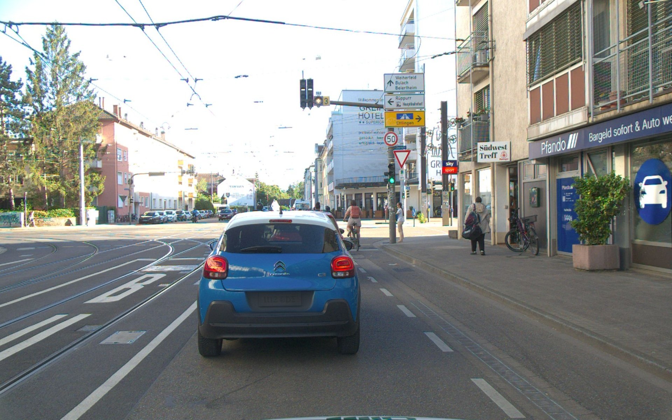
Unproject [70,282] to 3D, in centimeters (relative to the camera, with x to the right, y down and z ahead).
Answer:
(-568, 153, 1186)

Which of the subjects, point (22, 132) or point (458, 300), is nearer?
point (458, 300)

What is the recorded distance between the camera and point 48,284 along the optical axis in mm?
11906

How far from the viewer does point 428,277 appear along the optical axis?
12.5 metres

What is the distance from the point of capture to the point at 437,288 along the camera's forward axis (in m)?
10.8

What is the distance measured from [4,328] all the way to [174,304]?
7.94 ft

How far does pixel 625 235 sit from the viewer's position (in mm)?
11634

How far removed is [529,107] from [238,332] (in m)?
11.5

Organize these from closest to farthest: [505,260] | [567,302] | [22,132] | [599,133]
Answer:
[567,302]
[599,133]
[505,260]
[22,132]

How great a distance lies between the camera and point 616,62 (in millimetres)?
10867

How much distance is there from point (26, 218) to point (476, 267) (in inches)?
2190

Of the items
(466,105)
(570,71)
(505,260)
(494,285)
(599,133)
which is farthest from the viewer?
(466,105)

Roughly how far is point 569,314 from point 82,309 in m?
7.17

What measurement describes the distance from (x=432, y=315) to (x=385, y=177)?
66.5 meters

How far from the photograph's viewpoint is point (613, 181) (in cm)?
1127

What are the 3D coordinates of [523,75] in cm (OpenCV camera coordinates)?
(537, -370, 1665)

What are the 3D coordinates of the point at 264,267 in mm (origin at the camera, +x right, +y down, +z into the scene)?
(-759, 567, 5539)

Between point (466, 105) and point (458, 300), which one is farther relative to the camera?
point (466, 105)

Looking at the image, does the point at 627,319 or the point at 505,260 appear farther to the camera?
the point at 505,260

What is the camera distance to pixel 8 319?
8.06 meters

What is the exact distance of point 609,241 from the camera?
12311 mm

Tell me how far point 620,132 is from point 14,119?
60.8 m

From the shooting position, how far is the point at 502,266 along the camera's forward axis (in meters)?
12.9
